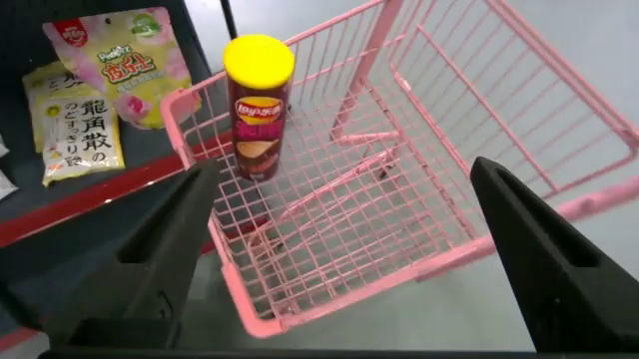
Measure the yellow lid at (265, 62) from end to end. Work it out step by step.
True size ~ 6.8 cm
Opposite edges: (223, 62), (294, 62)
Apparent size = 294 - 223 = 71 px
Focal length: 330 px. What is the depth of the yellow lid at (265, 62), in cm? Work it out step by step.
Depth = focal length * true size / apparent size = 330 * 6.8 / 71 = 31.6 cm
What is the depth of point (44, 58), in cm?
64.4
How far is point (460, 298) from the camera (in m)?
1.016
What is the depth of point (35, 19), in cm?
58.5
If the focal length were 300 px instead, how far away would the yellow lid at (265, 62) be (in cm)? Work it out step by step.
Depth = focal length * true size / apparent size = 300 * 6.8 / 71 = 28.7 cm
